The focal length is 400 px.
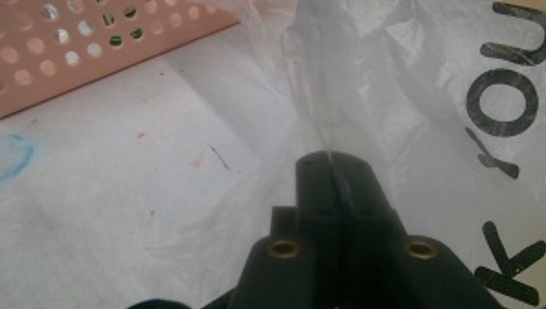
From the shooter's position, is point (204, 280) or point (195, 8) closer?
point (204, 280)

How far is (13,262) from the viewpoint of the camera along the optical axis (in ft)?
0.608

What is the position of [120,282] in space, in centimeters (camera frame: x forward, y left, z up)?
(17.4, 6.6, -5.5)

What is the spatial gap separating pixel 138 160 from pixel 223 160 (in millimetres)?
47

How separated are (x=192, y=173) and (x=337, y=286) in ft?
0.485

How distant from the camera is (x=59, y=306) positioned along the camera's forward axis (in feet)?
0.554

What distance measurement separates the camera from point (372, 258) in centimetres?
7.6

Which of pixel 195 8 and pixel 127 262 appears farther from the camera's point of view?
pixel 195 8

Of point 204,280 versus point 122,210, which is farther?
point 122,210

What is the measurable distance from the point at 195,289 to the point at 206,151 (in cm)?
8.3

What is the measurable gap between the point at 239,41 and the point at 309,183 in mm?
233

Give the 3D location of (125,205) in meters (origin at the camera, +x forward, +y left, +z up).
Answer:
(0.204, 0.073, -0.026)

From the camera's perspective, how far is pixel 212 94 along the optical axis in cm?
26.2

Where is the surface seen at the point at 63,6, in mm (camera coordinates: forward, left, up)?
(241, 120, 85)

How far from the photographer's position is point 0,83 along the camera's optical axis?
9.66 inches

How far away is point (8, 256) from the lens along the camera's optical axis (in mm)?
188

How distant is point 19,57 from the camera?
0.798 ft

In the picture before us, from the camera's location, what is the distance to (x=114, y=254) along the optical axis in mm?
184

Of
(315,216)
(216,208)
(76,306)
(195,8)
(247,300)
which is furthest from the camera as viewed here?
(195,8)

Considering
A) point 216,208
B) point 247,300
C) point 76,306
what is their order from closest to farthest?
point 247,300 → point 76,306 → point 216,208

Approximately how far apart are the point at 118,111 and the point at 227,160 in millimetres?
86

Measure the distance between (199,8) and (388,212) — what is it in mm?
257

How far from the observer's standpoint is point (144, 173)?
0.716ft
